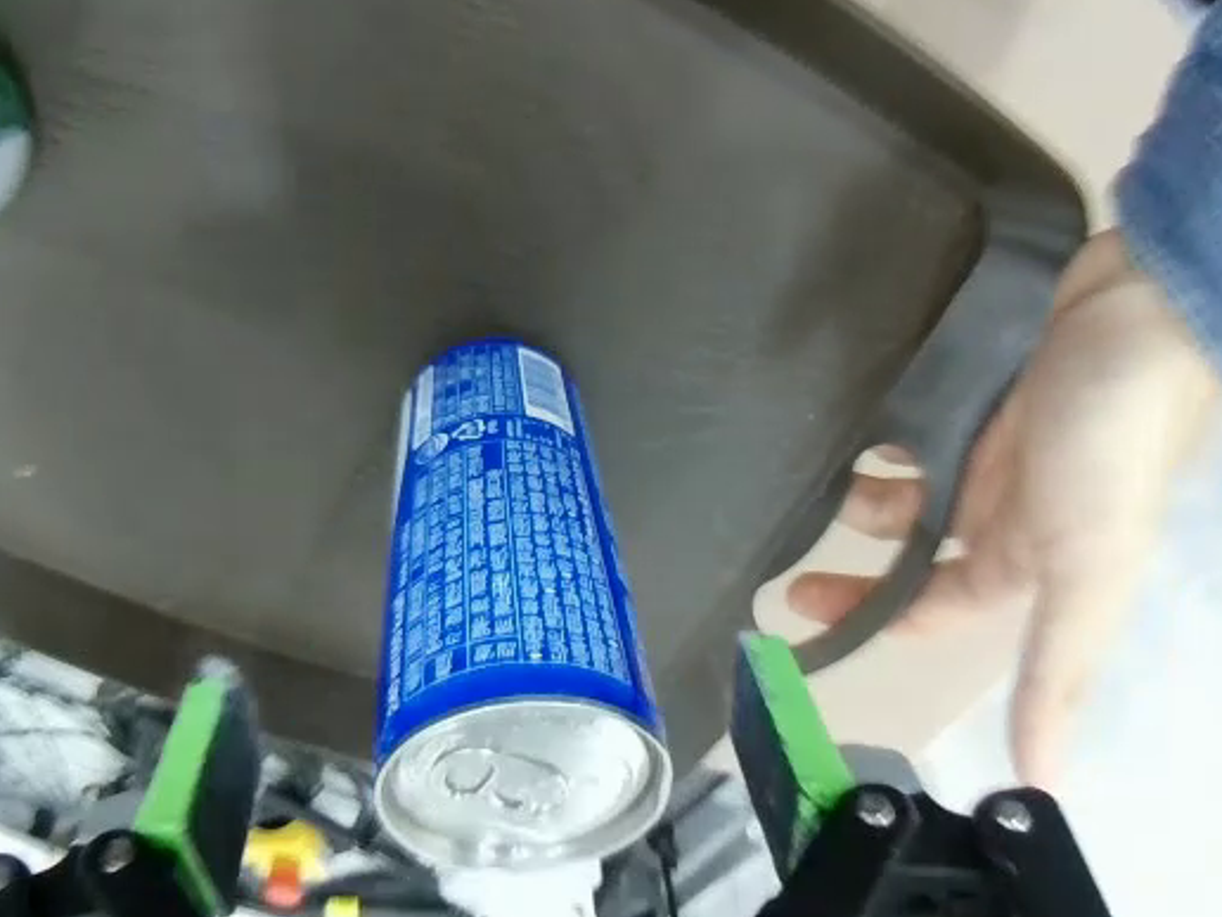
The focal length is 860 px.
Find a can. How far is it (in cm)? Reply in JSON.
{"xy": [522, 752], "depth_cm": 13.6}
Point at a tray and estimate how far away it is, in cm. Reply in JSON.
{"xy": [384, 107], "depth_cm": 20.0}
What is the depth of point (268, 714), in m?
0.279
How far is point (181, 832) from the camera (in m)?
0.097
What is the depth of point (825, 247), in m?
0.233
